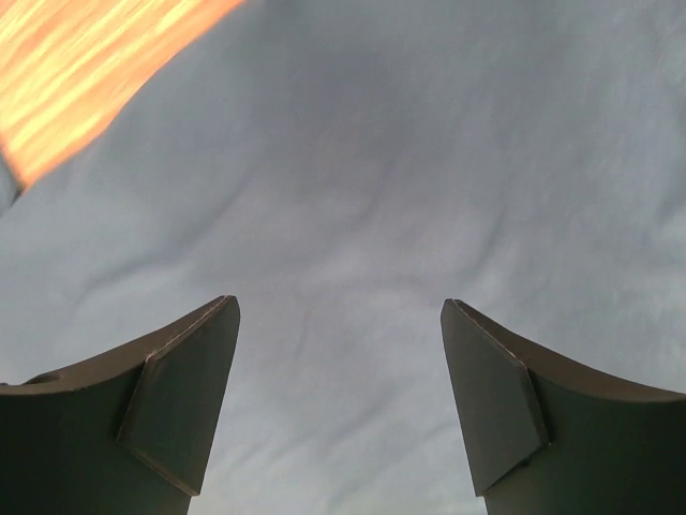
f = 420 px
depth of the surface at (142, 289)
Reply in plain English.
Answer: It's 27.8cm away.
Which has the larger distance to the camera, the surface at (81, 52) or the surface at (253, 421)? Reply in plain English.
Answer: The surface at (253, 421) is the farther one.
Is the surface at (17, 238) at less than 11cm from the camera?
Answer: No.
Please tell me the depth of the surface at (302, 273) as seen from the camera. Reply in plain English.
Answer: Depth: 24.8cm.
I need the actual distance from the surface at (200, 496) to the surface at (302, 273), not the on-screen one. Reply in plain English.
Answer: About 23.3cm, straight-line.
I'd like to know the distance between the surface at (17, 238) and the surface at (142, 289). Reply in plain English.
Answer: I'd say 9.6cm.
Estimate the camera's range to the surface at (471, 370). Reply in plain English.
Answer: About 11.5cm from the camera.
Compute the norm of the vector from the surface at (253, 421) to the surface at (81, 52). Reply in plain English.
Answer: My estimate is 25.3cm.
